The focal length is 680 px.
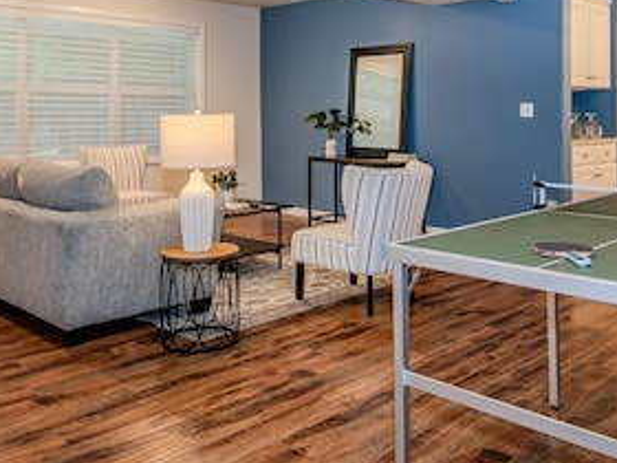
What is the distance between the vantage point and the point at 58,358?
3453 mm

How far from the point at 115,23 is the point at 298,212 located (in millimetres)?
2921

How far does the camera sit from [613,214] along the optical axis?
2.78 m

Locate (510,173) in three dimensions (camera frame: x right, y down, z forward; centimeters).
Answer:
(177, -53, 593)

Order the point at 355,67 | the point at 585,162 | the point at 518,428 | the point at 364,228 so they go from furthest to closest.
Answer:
the point at 355,67 > the point at 585,162 > the point at 364,228 > the point at 518,428

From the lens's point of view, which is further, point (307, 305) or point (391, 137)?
point (391, 137)

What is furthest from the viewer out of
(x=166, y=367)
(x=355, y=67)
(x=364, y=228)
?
(x=355, y=67)

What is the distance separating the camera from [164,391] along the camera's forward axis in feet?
10.0

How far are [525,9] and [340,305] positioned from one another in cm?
313

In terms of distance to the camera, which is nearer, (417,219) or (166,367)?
(166,367)

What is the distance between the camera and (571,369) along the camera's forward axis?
328 cm

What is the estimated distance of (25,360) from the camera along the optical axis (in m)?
3.43

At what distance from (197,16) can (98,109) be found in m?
1.59

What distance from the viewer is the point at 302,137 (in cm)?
782

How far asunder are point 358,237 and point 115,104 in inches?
157

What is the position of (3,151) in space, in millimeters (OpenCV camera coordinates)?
(-2815, -756, 6221)

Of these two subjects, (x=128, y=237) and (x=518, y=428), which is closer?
(x=518, y=428)

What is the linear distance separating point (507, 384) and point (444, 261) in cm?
134

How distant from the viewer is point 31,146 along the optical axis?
642 centimetres

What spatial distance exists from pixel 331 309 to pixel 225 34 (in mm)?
4634

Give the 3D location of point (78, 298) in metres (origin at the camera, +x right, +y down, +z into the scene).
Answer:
(-1.19, 0.34, 3.58)

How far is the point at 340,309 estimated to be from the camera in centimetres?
427

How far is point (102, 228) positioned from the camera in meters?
3.60
